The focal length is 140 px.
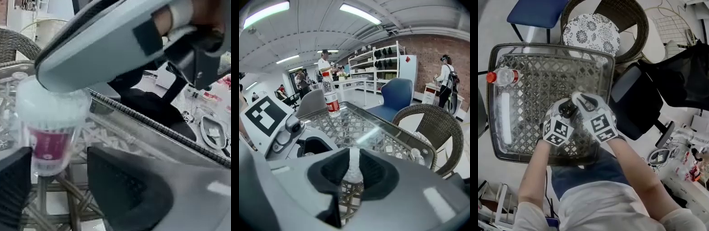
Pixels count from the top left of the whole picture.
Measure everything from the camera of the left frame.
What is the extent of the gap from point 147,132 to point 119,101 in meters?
0.10

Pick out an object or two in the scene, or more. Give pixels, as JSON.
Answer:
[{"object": "cotton swab container", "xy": [50, 144]}]

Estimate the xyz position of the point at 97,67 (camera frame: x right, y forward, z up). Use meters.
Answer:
(-0.011, 0.096, 0.033)

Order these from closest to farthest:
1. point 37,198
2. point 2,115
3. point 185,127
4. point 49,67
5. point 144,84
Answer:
point 49,67 < point 37,198 < point 2,115 < point 185,127 < point 144,84

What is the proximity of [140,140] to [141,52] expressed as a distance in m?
0.16

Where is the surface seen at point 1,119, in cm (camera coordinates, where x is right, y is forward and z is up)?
(-15.2, 16.0, -1.4)

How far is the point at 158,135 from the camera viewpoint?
25.0 cm

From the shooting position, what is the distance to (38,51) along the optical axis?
0.53 m

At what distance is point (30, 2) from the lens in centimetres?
194.3

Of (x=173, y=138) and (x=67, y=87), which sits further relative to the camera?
(x=173, y=138)

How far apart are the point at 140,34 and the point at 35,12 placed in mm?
3247

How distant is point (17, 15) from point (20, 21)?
0.17 m

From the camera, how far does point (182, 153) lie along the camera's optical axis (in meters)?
0.24

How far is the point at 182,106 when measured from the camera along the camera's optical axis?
1.95 m

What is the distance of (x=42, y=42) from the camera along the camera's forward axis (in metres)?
2.93

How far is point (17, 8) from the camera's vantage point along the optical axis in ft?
6.41

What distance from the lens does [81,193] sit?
146mm

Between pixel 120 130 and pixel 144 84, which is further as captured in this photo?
pixel 144 84
